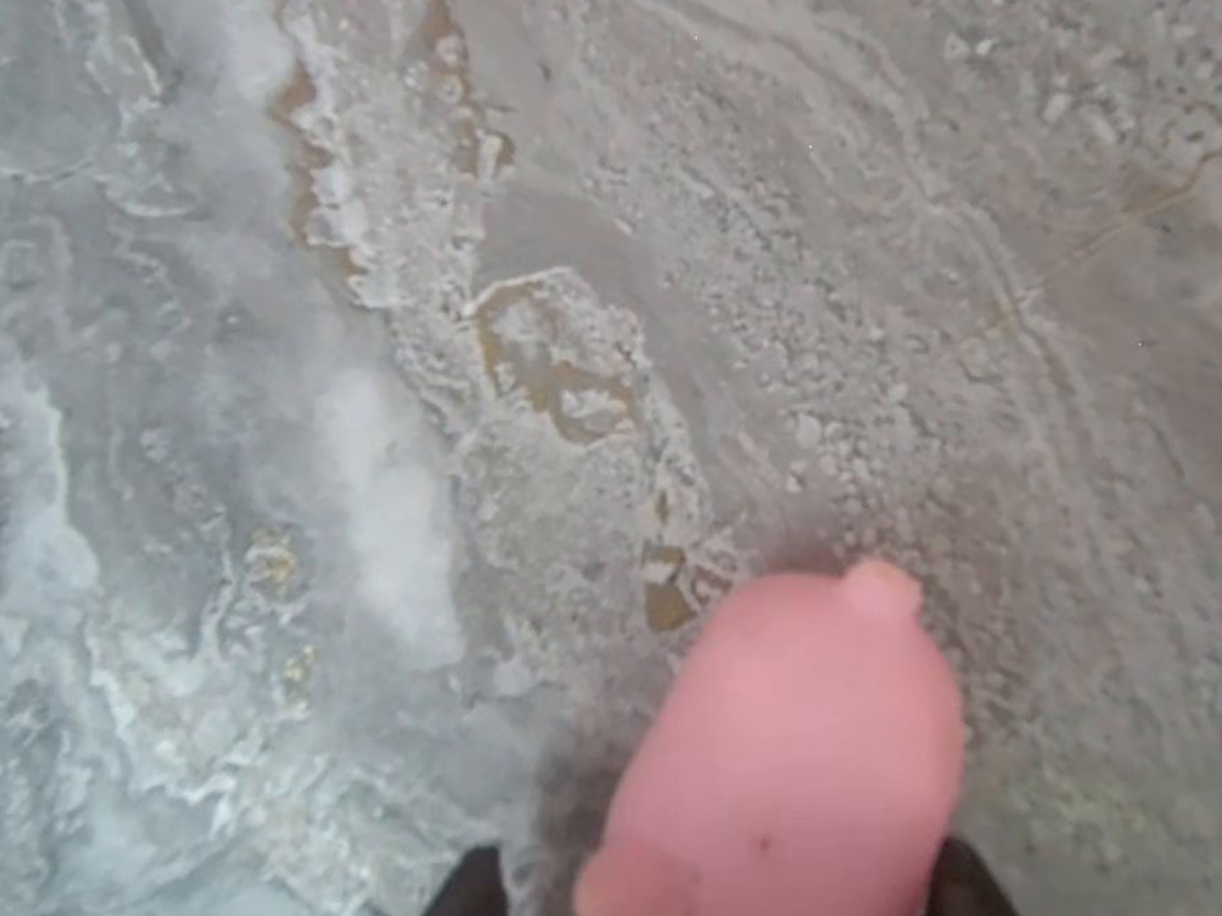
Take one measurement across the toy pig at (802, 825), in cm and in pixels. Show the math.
Physical size ≈ 3.1 cm
Edges: (610, 807), (941, 839)
Apparent size = √((941 - 610)² + (839 - 807)²) = 333 px
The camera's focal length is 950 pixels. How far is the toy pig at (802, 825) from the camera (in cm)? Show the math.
Distance = focal length · physical size / apparent size = 950 · 3.1 / 333 = 8.8 cm
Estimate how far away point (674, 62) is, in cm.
11.6
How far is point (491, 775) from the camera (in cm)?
10.7
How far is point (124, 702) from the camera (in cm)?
10.8
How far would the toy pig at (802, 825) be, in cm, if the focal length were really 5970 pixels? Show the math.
Distance = focal length · physical size / apparent size = 5970 · 3.1 / 333 = 55.6 cm
